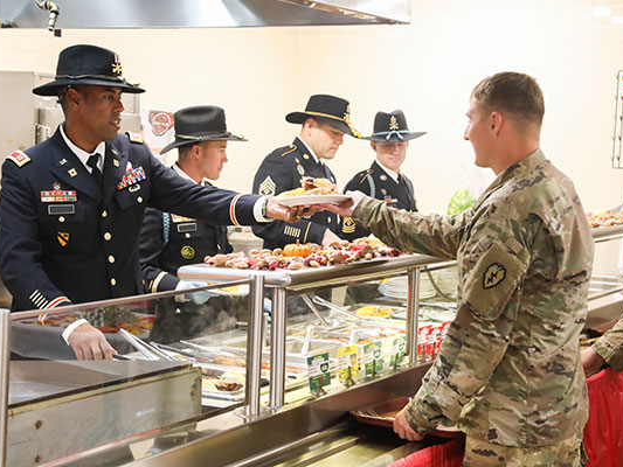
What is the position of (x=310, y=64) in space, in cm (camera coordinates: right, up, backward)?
(-1, 185, -877)

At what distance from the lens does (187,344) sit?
194 cm

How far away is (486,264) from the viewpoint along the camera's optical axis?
6.41 ft

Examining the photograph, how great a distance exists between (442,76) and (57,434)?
6.91 meters

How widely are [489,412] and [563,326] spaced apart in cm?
29

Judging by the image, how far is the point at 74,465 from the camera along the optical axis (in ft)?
5.43

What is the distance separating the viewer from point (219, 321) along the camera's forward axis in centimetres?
199

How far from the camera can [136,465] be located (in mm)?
1754

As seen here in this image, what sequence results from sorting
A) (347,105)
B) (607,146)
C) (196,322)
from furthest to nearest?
(607,146)
(347,105)
(196,322)

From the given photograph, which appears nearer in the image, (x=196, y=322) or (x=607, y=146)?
(x=196, y=322)

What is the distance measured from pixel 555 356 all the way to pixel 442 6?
21.4 ft

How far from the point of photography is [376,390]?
256 centimetres

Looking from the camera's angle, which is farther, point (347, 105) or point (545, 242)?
point (347, 105)

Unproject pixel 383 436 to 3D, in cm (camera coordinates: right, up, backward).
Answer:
(22, -60, -239)

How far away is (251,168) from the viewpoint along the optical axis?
813 cm

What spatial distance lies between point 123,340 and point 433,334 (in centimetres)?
142

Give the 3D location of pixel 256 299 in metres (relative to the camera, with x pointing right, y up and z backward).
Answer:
(-0.14, -0.17, -2.08)

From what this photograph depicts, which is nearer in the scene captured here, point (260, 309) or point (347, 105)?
point (260, 309)

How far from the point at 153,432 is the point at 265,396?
1.46ft

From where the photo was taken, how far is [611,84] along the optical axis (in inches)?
286

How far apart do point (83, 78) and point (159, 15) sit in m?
0.68

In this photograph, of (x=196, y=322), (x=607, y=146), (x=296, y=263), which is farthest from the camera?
(x=607, y=146)

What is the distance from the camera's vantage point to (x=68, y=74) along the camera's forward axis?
2.46 m
